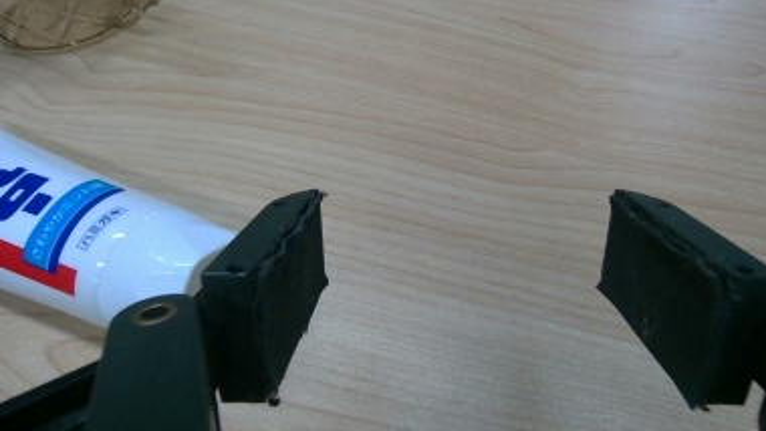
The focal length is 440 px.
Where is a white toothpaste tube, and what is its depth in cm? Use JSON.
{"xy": [105, 246], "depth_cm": 11.8}
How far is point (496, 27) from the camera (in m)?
0.246
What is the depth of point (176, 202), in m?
0.173
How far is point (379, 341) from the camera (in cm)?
14.2
